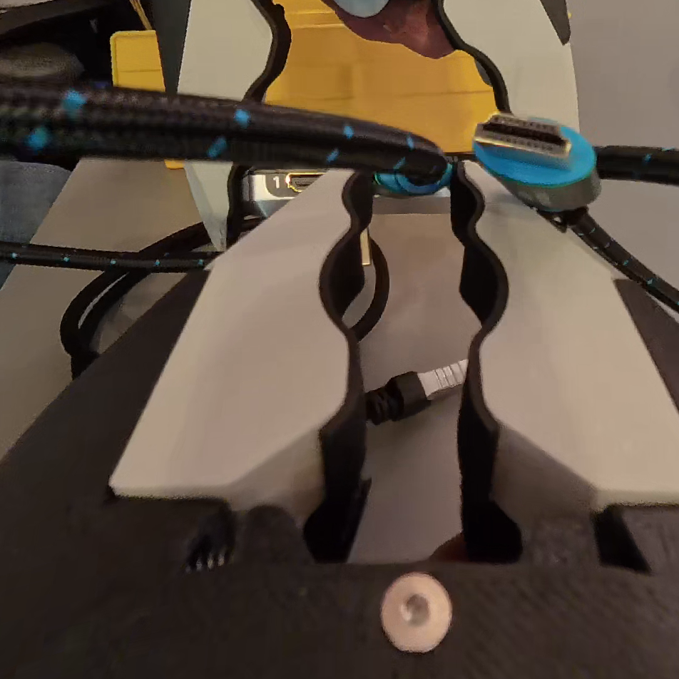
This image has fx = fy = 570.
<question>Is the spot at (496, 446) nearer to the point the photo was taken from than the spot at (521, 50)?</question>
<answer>yes</answer>
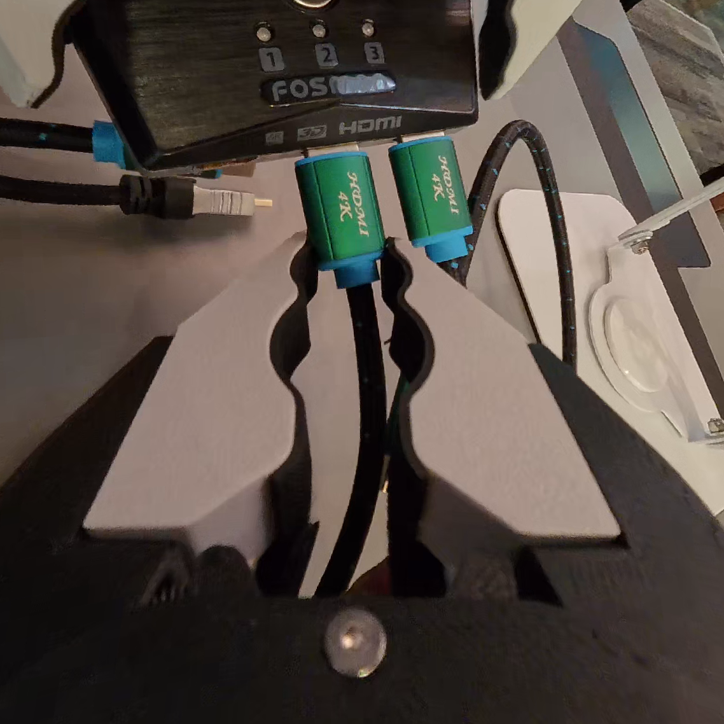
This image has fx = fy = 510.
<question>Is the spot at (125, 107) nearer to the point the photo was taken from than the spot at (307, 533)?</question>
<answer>yes</answer>
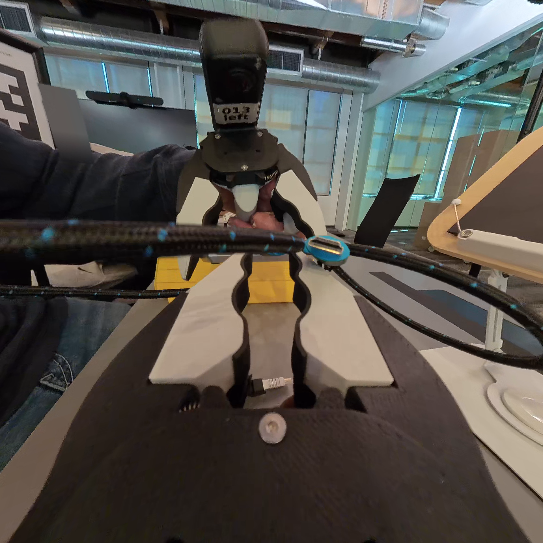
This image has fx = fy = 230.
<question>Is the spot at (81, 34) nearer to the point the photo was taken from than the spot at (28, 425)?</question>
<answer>no</answer>
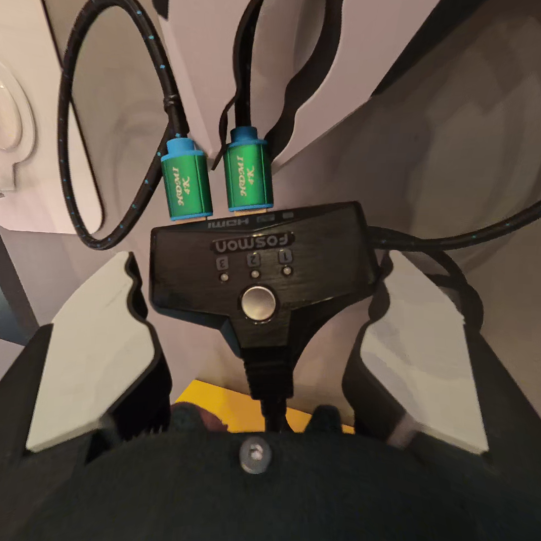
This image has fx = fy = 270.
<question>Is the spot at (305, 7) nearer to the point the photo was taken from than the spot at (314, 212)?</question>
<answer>no</answer>
